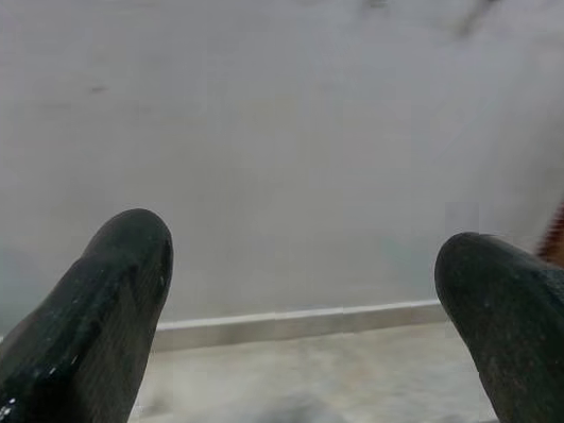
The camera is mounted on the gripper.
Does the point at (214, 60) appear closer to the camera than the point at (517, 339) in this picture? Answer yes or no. No.
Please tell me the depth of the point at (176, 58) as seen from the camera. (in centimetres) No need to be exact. 80
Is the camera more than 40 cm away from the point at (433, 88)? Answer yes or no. Yes.
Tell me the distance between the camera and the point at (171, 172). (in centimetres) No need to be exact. 87
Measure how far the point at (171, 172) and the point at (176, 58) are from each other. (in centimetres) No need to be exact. 22
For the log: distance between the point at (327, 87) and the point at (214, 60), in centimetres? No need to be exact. 23
